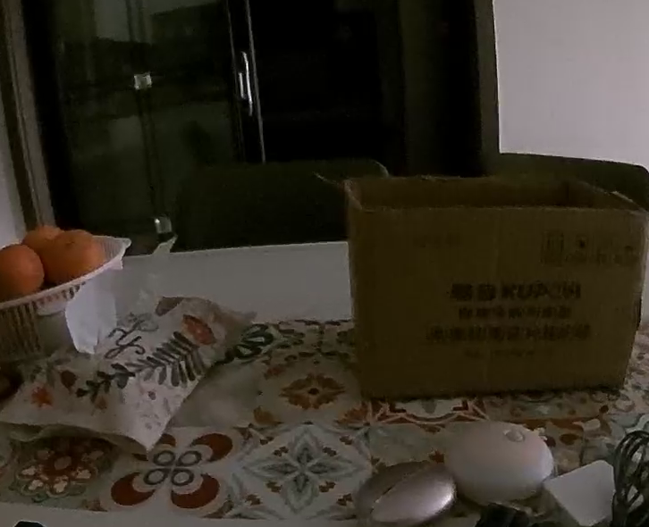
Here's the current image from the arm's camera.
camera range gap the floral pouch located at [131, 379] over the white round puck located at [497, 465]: 0.07 metres
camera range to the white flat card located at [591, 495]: 0.27 metres
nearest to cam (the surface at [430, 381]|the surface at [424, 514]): the surface at [424, 514]
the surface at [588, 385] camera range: 0.41 metres
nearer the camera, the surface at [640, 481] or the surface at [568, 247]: the surface at [640, 481]
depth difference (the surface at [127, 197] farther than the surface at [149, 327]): 1.37 metres
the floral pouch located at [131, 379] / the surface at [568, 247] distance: 0.32 metres
